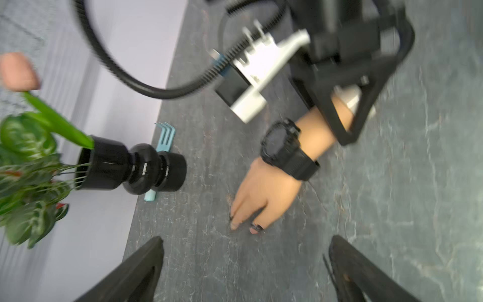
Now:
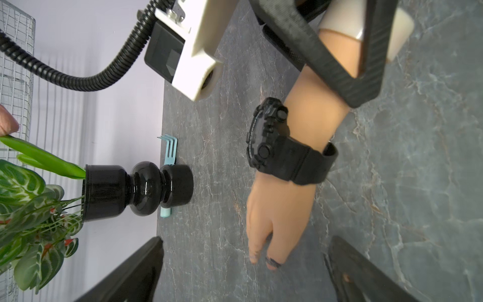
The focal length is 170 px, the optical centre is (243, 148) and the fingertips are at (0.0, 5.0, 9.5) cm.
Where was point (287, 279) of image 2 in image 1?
[266, 261]
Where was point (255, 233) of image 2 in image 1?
[250, 206]
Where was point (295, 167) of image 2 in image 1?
[298, 168]
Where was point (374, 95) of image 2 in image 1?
[354, 141]
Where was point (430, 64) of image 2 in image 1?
[389, 118]
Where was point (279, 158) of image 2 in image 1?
[290, 160]
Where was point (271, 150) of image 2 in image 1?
[289, 154]
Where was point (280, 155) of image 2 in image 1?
[291, 158]
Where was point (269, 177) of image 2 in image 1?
[277, 171]
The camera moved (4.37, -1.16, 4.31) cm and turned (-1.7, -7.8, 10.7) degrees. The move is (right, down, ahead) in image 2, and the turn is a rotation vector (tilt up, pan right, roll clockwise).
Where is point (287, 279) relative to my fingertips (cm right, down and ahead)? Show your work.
Match in image 1: (266, 261)
Lens distortion: small
With the camera's turn undone = (266, 261) rotated by (1.7, 7.8, -10.7) degrees = (310, 249)
Parallax in y = 249 - 279 = -30 px
Pixels from centre = 249 - 148 = 101 px
Depth = (focal length × move down - pixels from centre × move ahead) / parallax = (170 × (-1.16) - 101 × 4.31) / (-30) = (-197.2 - 435.31) / (-30) = -632.51 / (-30) = 21.1 cm
Right of the camera ≈ 5.5 cm
Down from the camera ≈ 15.2 cm
Offset = (right, down, depth) - fingertips = (5.5, 15.2, 21.1) - (0.0, 5.0, 9.5) = (5.5, 10.2, 11.6) cm
Between the fingers? no
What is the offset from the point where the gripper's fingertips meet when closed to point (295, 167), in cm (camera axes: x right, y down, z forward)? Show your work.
Match in image 1: (298, 168)
Lens distortion: small
With the camera's turn undone = (298, 168) rotated by (1.7, 7.8, -10.7) degrees = (327, 151)
Parallax in x = 327 - 295 = 32 px
Pixels from centre = 327 - 243 = 84 px
Depth = (focal length × move right - pixels from centre × move ahead) / parallax = (170 × 4.37 - 84 × 4.31) / 32 = (742.9 - 362.04) / 32 = 380.86 / 32 = 11.9 cm
Right of the camera = (x - centre x) × depth / focal length = (295 - 243) × 11.9 / 170 = 3.6 cm
Down from the camera = (y - centre y) × depth / focal length = (167 - 148) × 11.9 / 170 = 1.3 cm
Offset = (right, down, depth) - fingertips = (3.6, 1.3, 11.9) - (0.0, 5.0, 9.5) = (3.6, -3.7, 2.4) cm
Between the fingers? no
